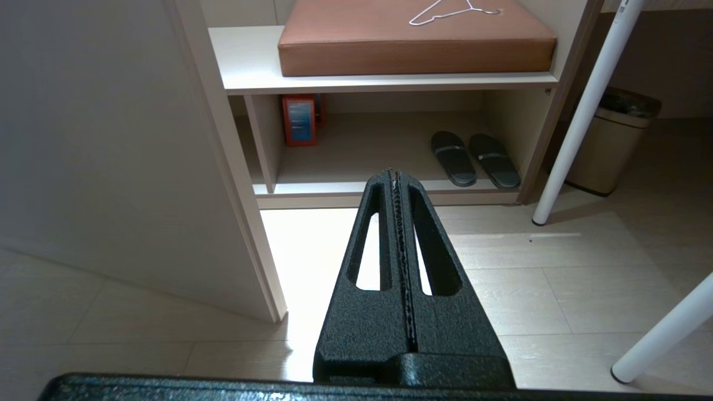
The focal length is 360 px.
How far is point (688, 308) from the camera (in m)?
0.56
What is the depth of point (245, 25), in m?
1.22
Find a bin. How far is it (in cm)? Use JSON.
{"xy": [627, 110], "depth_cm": 99.7}
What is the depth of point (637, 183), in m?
1.16
